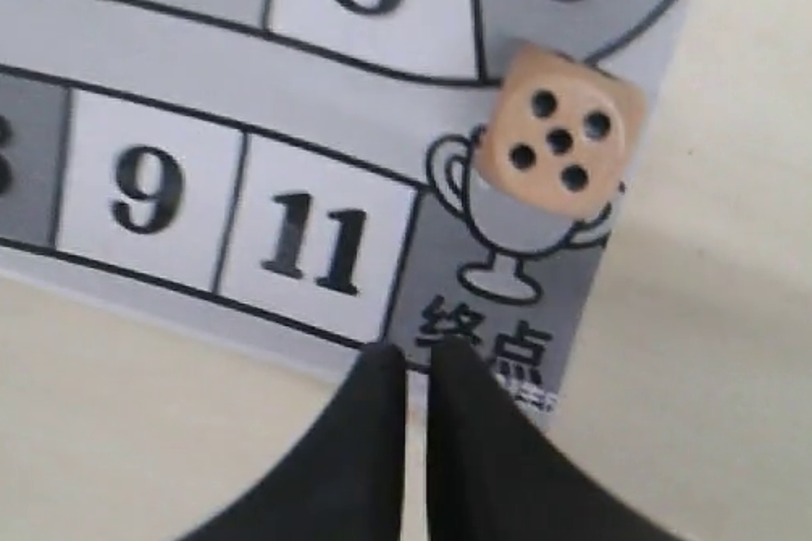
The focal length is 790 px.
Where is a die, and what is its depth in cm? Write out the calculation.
Position in the image: (562, 131)
Edge pixels: (533, 206), (587, 67)
Size in pixels = sqrt((587 - 533)^2 + (206 - 67)^2) = 149 px
Real size ≈ 3.0 cm
Depth = focal length * real size / size in pixels = 790 * 3.0 / 149 = 15.9 cm
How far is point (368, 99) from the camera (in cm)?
19.6
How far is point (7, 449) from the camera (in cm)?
23.8
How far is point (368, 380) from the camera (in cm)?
10.0
